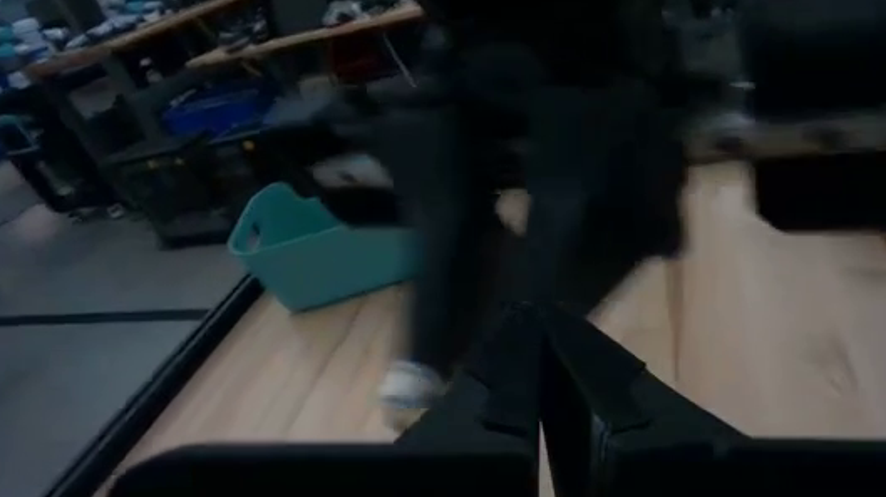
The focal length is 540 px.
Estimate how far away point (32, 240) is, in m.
3.514
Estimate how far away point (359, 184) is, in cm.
19.0
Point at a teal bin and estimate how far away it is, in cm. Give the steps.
Pixel: (315, 260)
Edges: (235, 227), (386, 284)
Apparent size = sqrt((386 - 235)^2 + (284 - 227)^2) = 161 px
Real size: about 14.7 cm
Depth = focal length * real size / apparent size = 540 * 14.7 / 161 = 49.3 cm
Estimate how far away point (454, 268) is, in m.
0.128
